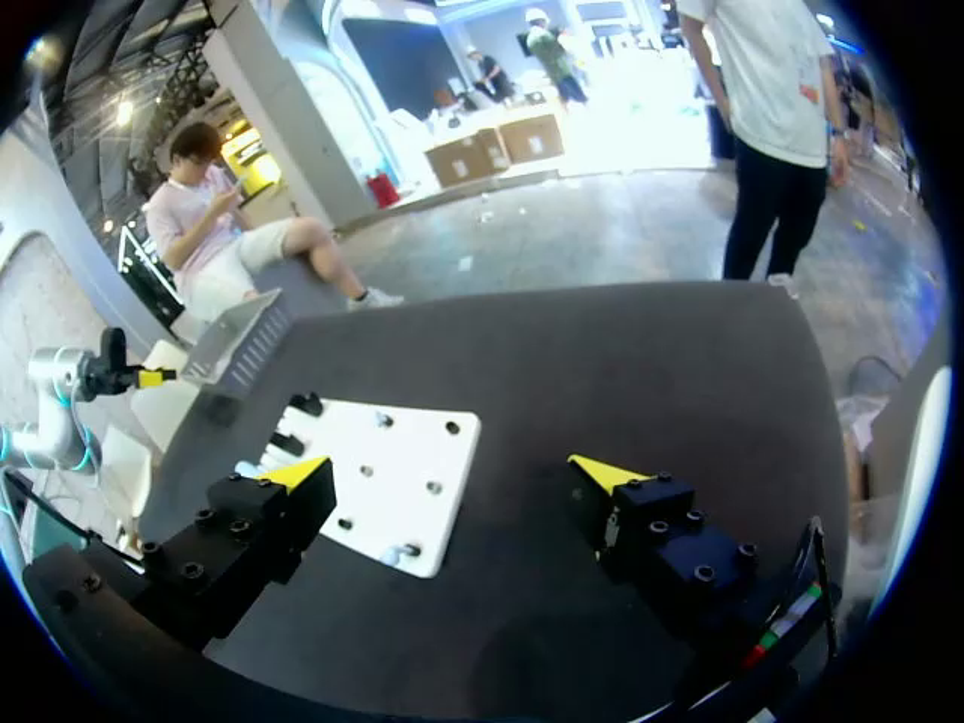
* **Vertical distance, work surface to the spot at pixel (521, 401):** 0.000 meters
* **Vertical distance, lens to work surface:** 0.255 meters
